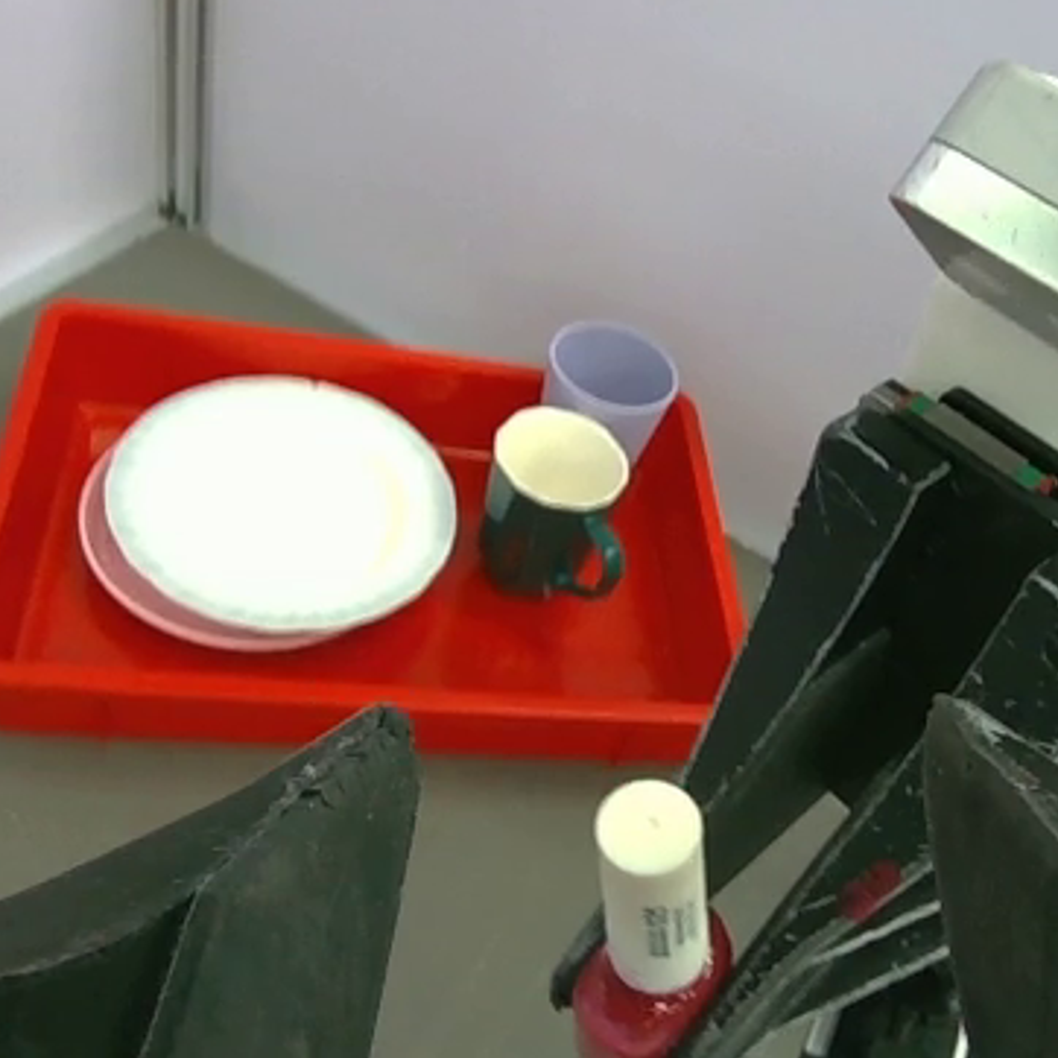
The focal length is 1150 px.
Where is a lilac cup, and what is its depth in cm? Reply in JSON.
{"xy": [606, 372], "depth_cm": 79.0}
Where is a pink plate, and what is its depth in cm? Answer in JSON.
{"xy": [127, 585], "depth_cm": 64.8}
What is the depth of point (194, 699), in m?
0.579
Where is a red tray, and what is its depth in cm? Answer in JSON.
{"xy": [638, 667], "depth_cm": 77.0}
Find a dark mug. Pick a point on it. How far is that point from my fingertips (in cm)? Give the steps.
Where the fingertips would meet: pixel (665, 727), depth: about 14.9 cm
Dark mug: pixel (562, 469), depth: about 70.8 cm
Ahead = object depth - fingertip depth = 70.8 - 14.9 = 55.9 cm
Right of the fingertips: about -6.0 cm
Down from the fingertips: about -8.8 cm
Straight-line distance = sqrt(ahead^2 + right^2 + down^2) = sqrt(55.9^2 + (-6.0)^2 + (-8.8)^2) = 56.9 cm
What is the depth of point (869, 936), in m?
0.200
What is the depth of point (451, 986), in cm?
60.2
